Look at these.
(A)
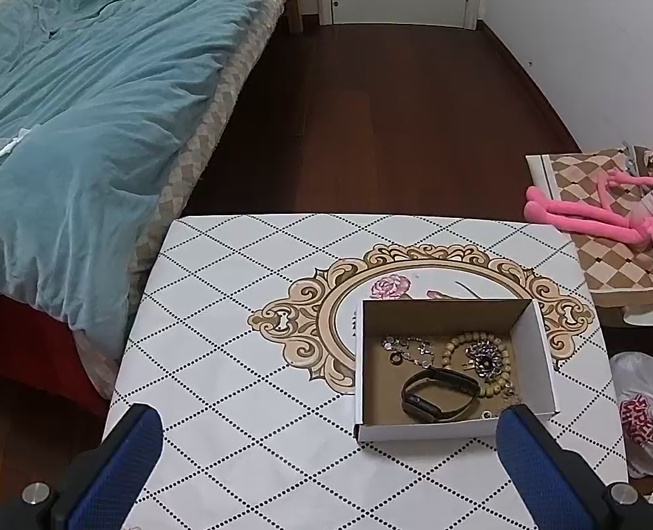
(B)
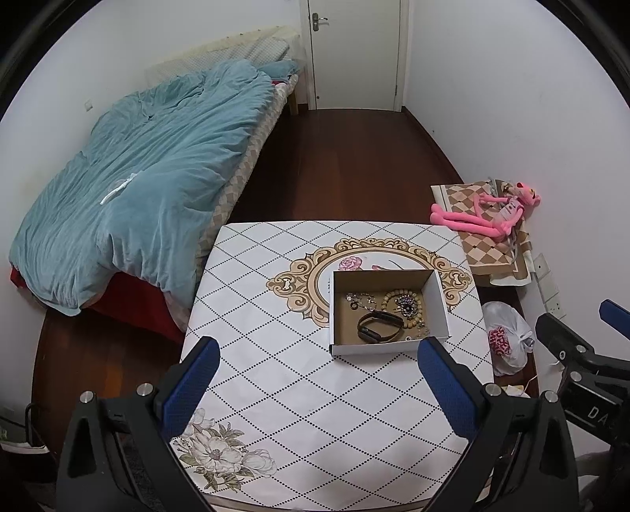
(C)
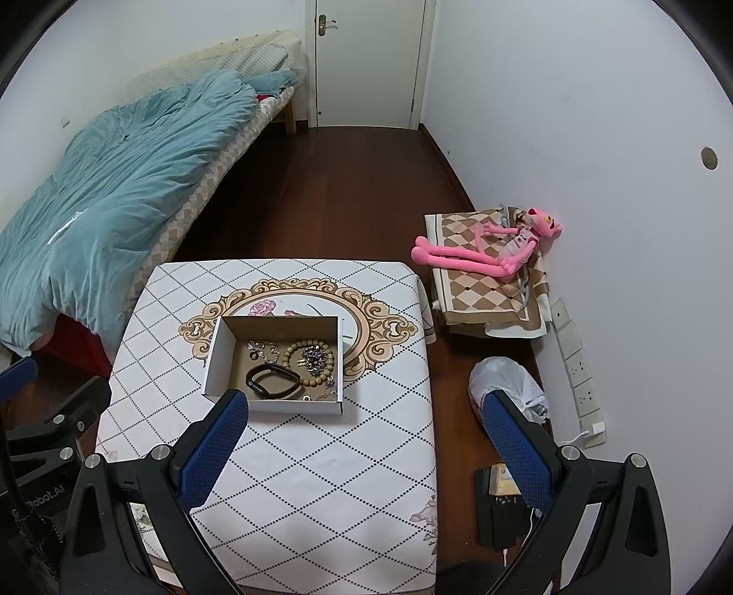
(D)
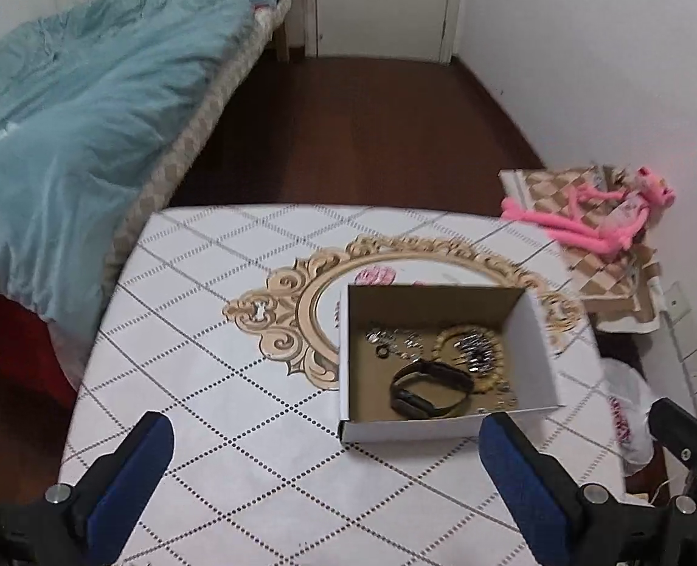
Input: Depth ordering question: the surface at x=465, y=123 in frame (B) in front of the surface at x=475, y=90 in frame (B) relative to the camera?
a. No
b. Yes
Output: a
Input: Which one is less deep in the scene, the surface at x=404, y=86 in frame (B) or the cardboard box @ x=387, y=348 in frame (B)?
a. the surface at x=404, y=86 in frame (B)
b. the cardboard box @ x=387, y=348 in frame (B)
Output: b
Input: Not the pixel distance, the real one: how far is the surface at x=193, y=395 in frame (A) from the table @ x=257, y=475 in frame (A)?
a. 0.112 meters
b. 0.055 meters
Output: a
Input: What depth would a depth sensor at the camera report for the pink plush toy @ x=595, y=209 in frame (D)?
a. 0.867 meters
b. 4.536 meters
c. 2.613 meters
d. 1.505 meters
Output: a
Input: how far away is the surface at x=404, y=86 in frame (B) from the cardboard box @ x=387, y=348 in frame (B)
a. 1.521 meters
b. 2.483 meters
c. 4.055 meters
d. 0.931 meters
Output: b
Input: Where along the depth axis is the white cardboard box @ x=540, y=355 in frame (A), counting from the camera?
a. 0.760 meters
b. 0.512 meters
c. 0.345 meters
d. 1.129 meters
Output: c
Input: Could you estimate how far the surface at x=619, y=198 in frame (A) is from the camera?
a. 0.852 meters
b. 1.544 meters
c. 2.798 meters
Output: a
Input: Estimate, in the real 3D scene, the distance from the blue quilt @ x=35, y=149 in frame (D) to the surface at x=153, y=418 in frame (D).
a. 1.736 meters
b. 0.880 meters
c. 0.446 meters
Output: c
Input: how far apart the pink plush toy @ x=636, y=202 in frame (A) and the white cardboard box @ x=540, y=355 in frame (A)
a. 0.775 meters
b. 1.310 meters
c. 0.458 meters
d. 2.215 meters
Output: a
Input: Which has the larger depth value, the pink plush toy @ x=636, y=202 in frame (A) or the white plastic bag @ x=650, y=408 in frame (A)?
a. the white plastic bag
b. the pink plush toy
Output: b
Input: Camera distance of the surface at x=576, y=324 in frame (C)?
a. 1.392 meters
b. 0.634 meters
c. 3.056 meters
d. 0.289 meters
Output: b
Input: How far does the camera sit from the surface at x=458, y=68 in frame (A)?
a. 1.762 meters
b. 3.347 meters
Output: a
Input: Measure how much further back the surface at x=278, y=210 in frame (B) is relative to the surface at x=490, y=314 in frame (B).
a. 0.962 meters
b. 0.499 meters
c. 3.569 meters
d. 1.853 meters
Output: b
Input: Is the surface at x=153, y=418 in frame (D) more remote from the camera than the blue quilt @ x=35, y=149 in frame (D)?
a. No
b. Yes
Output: a
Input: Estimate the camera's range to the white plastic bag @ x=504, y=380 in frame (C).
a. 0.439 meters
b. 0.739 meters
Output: b
